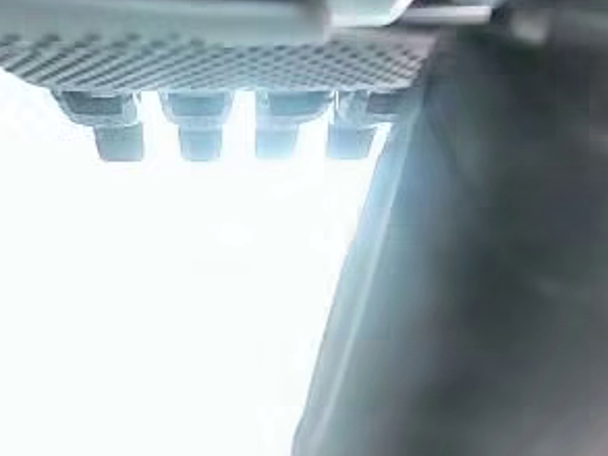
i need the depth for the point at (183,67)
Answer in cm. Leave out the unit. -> 7.4
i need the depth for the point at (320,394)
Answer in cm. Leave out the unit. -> 7.1
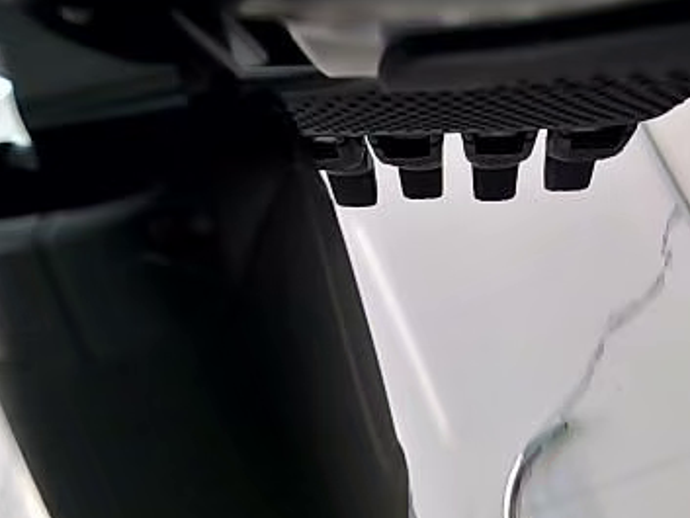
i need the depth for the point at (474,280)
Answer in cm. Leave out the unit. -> 66.6
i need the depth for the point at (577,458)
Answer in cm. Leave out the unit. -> 57.7
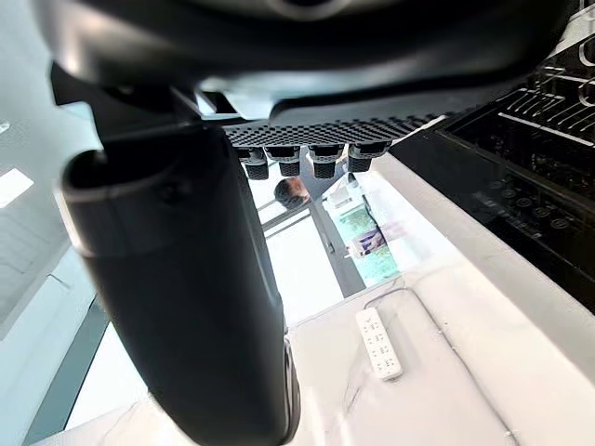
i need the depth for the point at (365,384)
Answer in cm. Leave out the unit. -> 80.3
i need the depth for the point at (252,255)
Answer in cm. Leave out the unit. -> 6.5
